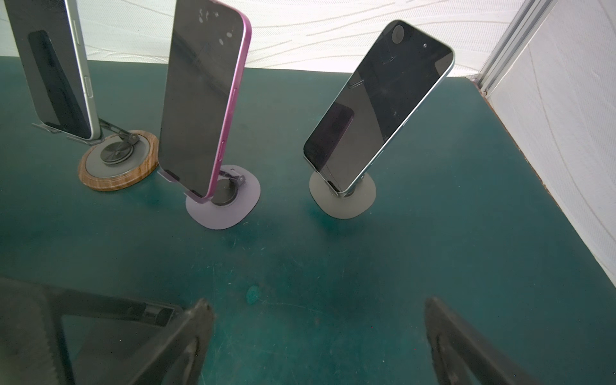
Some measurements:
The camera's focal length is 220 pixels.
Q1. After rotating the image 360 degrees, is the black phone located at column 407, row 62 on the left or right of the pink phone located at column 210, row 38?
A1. Right

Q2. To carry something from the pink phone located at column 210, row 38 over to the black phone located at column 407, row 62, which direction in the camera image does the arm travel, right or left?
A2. Right

